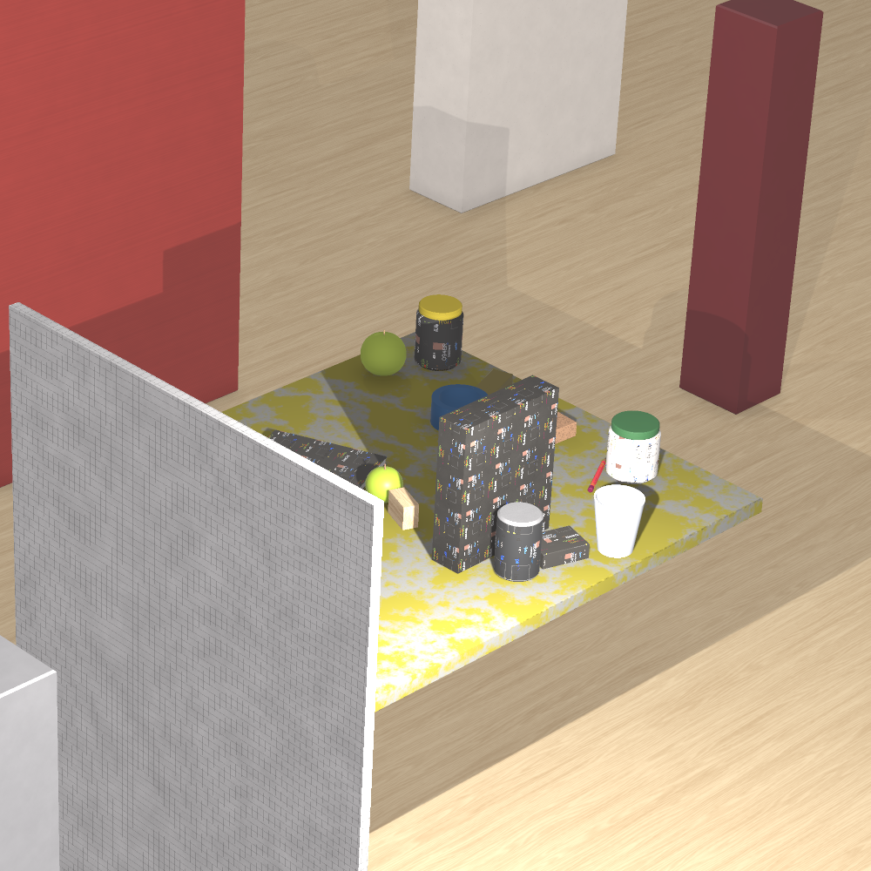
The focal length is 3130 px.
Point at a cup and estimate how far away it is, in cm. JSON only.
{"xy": [617, 519], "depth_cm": 505.3}
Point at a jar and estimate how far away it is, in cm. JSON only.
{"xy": [633, 447], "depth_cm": 527.5}
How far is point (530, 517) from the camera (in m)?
4.98
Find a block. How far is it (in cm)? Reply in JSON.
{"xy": [403, 509], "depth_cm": 512.6}
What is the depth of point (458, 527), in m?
4.99
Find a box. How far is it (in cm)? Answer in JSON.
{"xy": [492, 468], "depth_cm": 499.3}
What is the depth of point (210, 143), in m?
6.80
